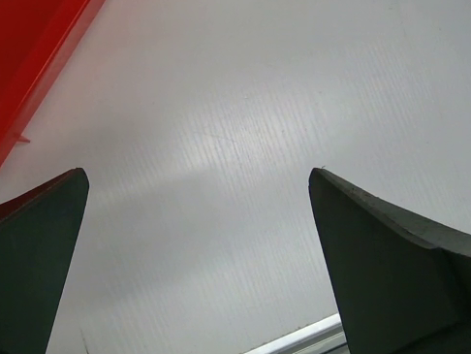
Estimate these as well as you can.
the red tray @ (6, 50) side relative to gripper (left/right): left
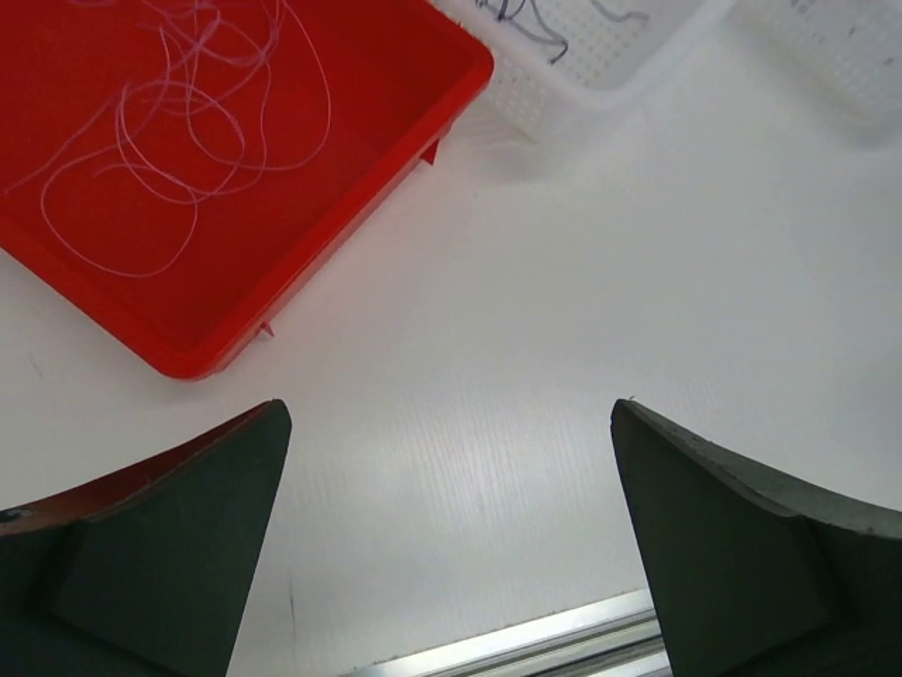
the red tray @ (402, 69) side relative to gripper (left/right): left
